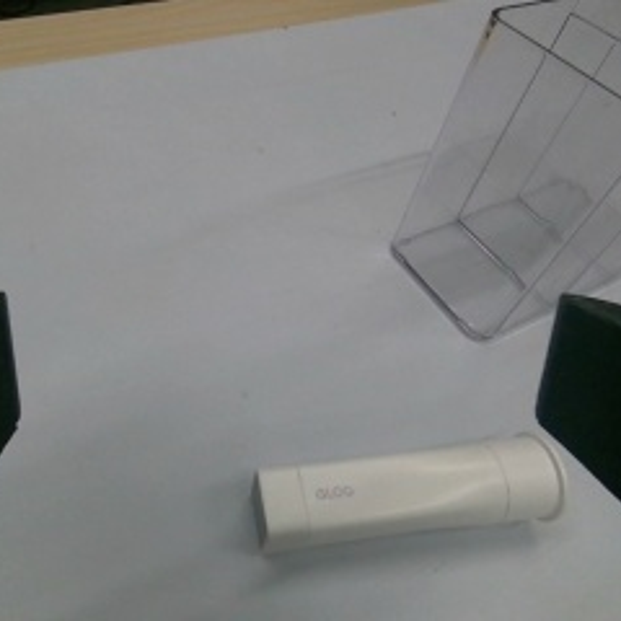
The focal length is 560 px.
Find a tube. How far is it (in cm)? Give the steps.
Pixel: (410, 492)
Endpoints: (256, 511), (561, 473)
Size in the image = sqrt((561 - 256)^2 + (511 - 473)^2) = 307 px
True size: about 9.0 cm
Distance = focal length * true size / size in the image = 560 * 9.0 / 307 = 16.4 cm
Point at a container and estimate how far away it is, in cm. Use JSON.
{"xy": [586, 166], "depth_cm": 16.4}
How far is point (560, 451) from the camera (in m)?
0.196
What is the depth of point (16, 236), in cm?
23.1
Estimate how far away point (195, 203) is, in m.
0.254
